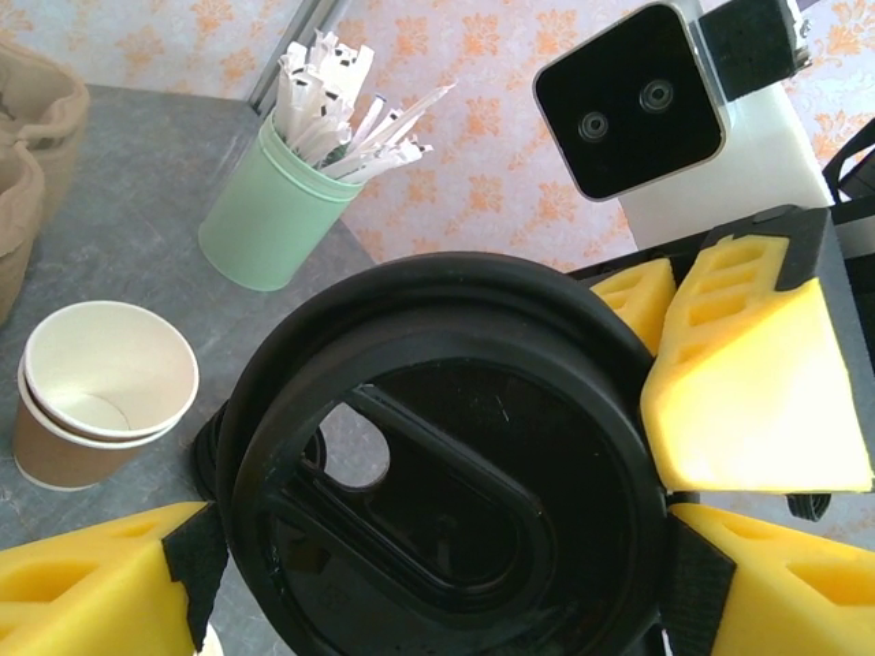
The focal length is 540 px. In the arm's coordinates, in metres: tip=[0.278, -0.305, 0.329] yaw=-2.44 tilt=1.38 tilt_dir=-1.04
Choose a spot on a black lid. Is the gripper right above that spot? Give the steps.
Black lid: pixel (451, 479)
Spot straight below the gripper: (437, 528)
Error right in the picture ~ -0.003 m
Error up in the picture ~ 0.006 m
Picture right, in the arm's axes = (cos(yaw), sin(yaw)) = (cos(-2.44), sin(-2.44)) = (-0.764, -0.645)
Picture up, in the arm's axes = (-sin(yaw), cos(yaw)) = (0.645, -0.764)
Move = error right * picture right + error up * picture up = -0.003 * (-0.764, -0.645) + 0.006 * (0.645, -0.764) = (0.006, -0.003) m
Goal = tip + move = (0.278, -0.305) + (0.006, -0.003) = (0.284, -0.308) m
Distance to move = sqrt(0.006**2 + (-0.003)**2) = 0.007 m
Lined up (within 0.02 m)? 0.007 < 0.02, so yes
